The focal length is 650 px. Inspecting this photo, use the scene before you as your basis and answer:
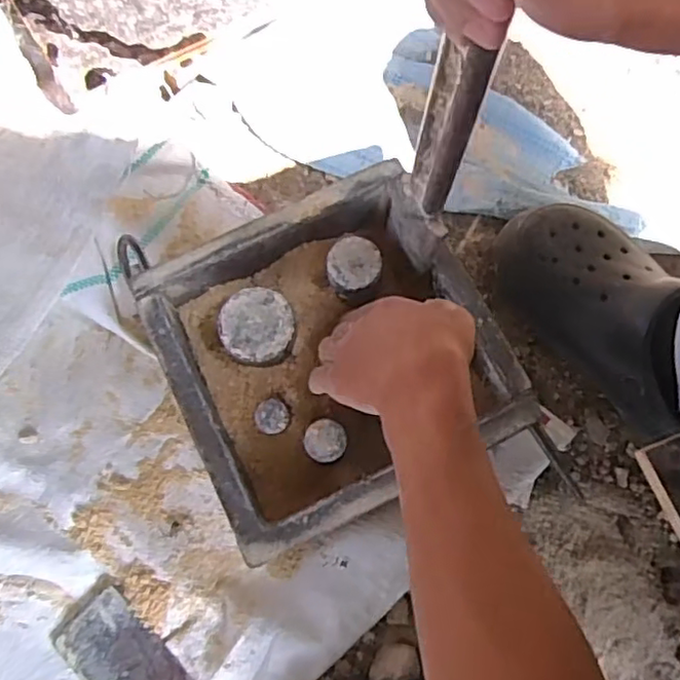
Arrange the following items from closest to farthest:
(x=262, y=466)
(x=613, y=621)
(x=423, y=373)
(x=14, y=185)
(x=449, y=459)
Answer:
(x=449, y=459)
(x=423, y=373)
(x=262, y=466)
(x=613, y=621)
(x=14, y=185)

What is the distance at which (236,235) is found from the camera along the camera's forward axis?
510 mm

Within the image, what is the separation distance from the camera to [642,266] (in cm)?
56.4

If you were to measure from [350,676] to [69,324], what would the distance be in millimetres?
404

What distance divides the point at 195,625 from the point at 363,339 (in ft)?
1.008

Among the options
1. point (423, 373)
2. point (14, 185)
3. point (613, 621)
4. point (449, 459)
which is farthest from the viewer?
point (14, 185)

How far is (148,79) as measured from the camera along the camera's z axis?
61.1cm

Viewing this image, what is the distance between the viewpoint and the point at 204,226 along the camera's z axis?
0.637 meters

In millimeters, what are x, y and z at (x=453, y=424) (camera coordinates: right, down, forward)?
(57, 43, 325)

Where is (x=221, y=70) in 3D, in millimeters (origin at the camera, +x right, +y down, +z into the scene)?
(-119, -271, 651)

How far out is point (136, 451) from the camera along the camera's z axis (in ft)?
1.909

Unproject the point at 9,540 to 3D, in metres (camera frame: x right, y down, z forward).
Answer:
(-0.282, 0.171, 0.552)

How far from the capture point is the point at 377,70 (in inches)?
26.17

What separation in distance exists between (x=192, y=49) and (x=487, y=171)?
308 mm

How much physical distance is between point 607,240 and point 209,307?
0.354m

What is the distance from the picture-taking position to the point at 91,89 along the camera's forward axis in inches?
23.13

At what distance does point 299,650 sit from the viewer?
0.514 m

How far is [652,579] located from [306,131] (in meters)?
0.526

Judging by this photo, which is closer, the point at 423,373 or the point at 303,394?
the point at 423,373

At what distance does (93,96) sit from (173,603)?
1.484 feet

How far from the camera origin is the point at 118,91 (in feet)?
1.935

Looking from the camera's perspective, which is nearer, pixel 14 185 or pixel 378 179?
pixel 378 179
